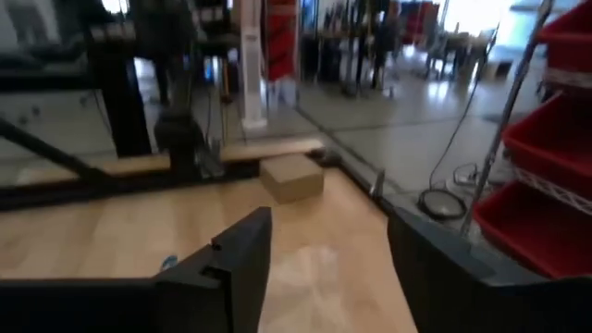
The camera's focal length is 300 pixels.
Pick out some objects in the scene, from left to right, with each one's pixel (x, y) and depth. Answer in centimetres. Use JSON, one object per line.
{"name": "cardboard box", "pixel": [291, 178], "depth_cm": 60.7}
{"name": "metal pole", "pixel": [299, 30], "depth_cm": 443.7}
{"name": "office chair", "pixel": [438, 49], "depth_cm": 509.0}
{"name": "red plastic bin", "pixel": [548, 236], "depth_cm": 114.5}
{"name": "red plastic bin", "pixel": [553, 143], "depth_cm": 102.6}
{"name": "red plastic bin", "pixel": [568, 39], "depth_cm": 85.2}

